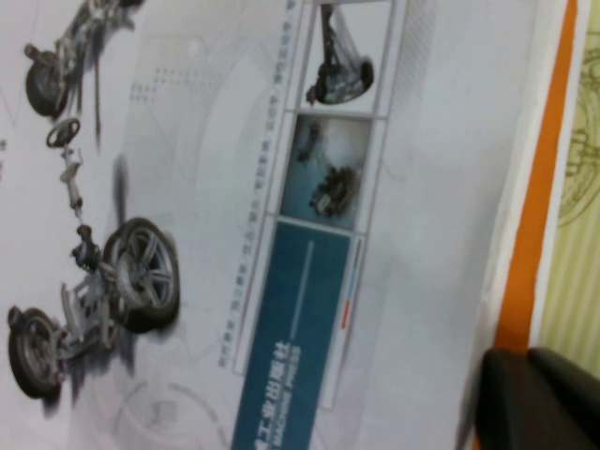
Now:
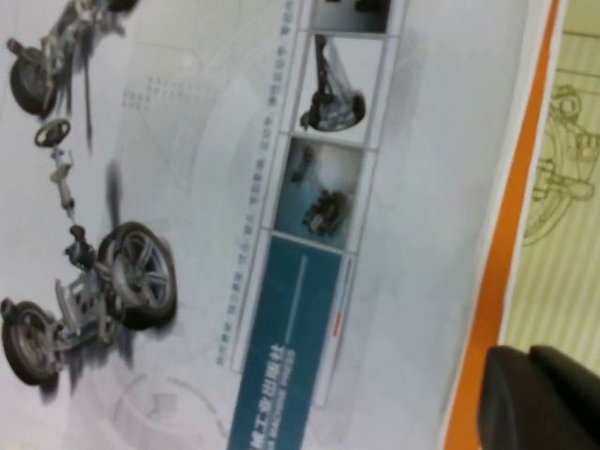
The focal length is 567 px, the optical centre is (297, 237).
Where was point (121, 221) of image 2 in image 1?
[127, 218]
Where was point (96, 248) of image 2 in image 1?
[101, 248]
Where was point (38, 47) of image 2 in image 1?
[53, 50]
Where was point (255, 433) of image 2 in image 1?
[258, 442]
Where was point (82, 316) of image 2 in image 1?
[85, 321]
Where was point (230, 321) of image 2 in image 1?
[233, 318]
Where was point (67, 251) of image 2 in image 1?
[73, 253]
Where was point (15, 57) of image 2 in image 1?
[31, 62]
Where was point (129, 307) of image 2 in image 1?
[132, 309]
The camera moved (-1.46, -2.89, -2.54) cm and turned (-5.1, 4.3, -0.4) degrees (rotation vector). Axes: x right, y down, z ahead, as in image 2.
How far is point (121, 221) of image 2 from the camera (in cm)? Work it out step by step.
In image 1: (127, 218)
Lens distortion: small
With the camera's turn undone = (127, 218) rotated by (5.1, -4.3, 0.4) degrees = (78, 165)
Shift in y = 165 - 221 = -56 px
Pixels from centre = 165 - 237 = -72 px
Depth = (focal length * move down - pixels from centre * move ahead) / shift = (567 * (-2.89) - (-72) * (-2.54)) / (-56) = (-1638.63 - 182.88) / (-56) = -1821.51 / (-56) = 32.5 cm
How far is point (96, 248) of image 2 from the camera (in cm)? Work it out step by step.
In image 1: (101, 248)
Lens distortion: small
With the camera's turn undone = (101, 248) rotated by (5.1, -4.3, 0.4) degrees = (52, 195)
Shift in y = 195 - 248 = -53 px
Pixels from centre = 195 - 237 = -42 px
Depth = (focal length * move down - pixels from centre * move ahead) / shift = (567 * (-2.89) - (-42) * (-2.54)) / (-53) = (-1638.63 - 106.68) / (-53) = -1745.31 / (-53) = 32.9 cm
